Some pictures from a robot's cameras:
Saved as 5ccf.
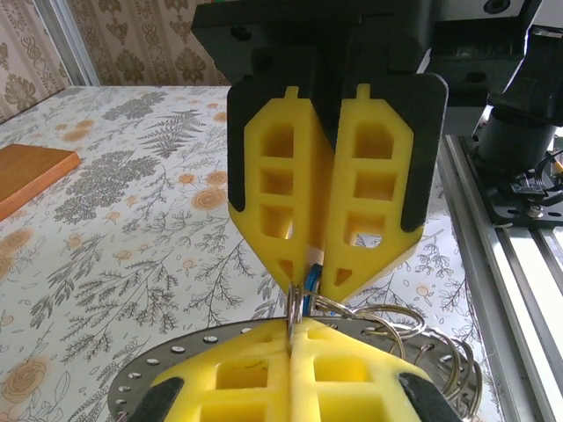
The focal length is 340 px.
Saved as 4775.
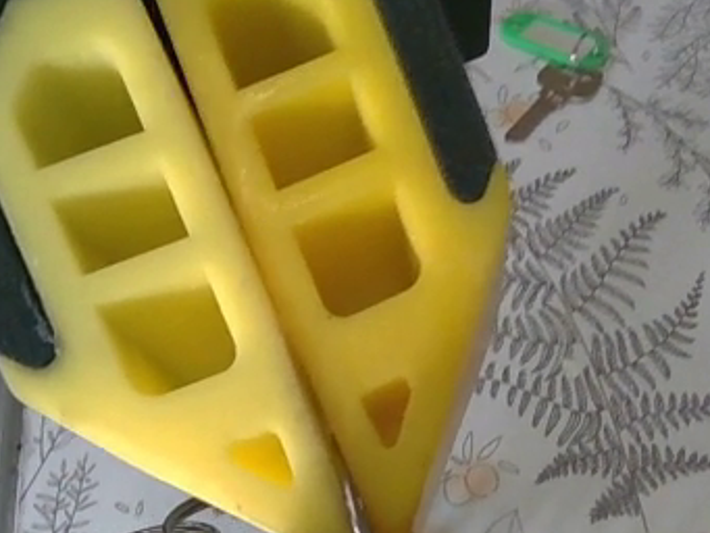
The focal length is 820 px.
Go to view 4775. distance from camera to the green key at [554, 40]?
I'd say 35.2 cm.
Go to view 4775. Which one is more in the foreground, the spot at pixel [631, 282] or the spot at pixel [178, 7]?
The closer one is the spot at pixel [178, 7].
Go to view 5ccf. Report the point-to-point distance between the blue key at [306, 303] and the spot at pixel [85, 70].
Best guess: 85.4 cm.
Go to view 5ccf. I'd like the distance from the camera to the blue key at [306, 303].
Maybe 9.9 cm.
